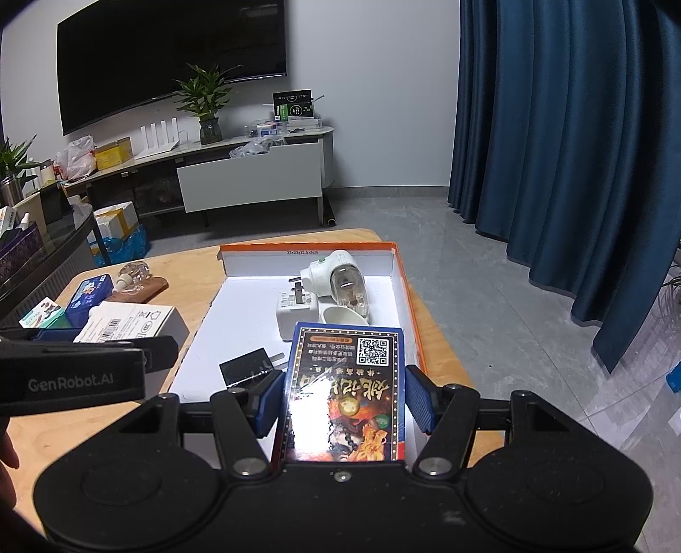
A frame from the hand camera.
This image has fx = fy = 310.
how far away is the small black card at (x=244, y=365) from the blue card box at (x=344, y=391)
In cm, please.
15.7
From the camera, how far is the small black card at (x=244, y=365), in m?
0.259
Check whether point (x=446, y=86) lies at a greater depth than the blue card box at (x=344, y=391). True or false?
true
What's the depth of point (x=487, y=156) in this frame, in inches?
50.8
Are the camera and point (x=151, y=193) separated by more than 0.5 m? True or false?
true
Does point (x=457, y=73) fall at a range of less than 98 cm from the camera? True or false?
false
